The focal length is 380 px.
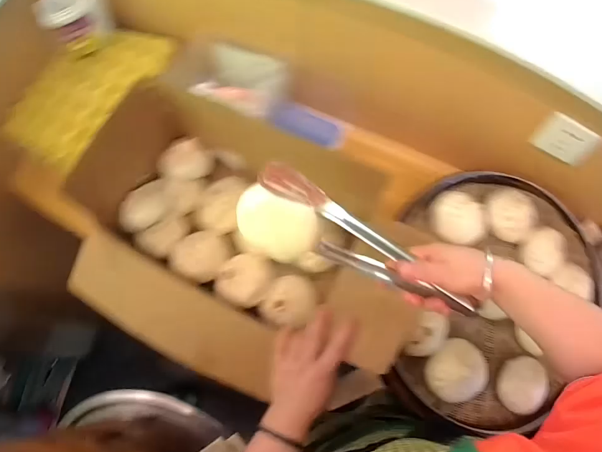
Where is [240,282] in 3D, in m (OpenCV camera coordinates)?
(-0.089, 0.082, 0.548)

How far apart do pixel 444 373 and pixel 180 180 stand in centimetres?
48.9

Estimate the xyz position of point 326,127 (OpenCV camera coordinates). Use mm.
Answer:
(45, -176, 667)

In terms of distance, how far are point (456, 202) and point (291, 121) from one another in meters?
0.309

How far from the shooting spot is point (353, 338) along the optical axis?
45.0 cm

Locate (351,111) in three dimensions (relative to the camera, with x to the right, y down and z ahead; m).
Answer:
(0.090, -0.204, 0.660)

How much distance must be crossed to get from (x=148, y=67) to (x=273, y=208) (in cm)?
44.3

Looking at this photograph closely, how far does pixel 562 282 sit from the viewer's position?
505 mm

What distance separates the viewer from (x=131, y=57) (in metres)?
0.600

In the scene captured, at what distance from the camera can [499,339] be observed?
20.49 inches

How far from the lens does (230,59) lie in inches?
24.06

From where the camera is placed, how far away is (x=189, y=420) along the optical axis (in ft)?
2.054

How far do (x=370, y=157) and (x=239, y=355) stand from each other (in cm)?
41.9

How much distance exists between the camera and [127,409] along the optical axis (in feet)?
2.060

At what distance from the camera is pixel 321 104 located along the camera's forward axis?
0.671 m

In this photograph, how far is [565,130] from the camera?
0.447 meters
